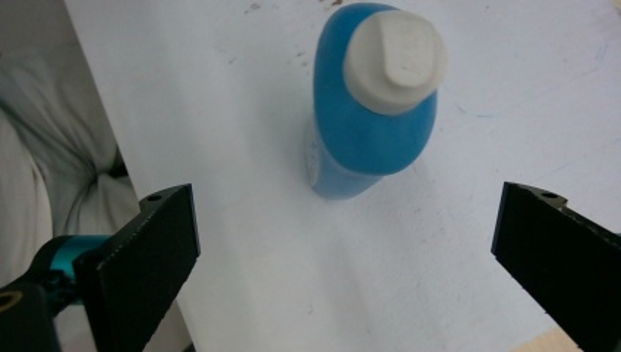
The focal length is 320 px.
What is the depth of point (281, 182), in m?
0.284
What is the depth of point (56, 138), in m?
0.400
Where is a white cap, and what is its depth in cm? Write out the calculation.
Pixel: (396, 56)
Edge pixels: (344, 62), (445, 62)
Apparent span = 445 - 344 = 101 px
Actual span ≈ 3.2 cm
Depth = focal length × actual span / apparent span = 320 × 3.2 / 101 = 10.1 cm
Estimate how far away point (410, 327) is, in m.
0.274
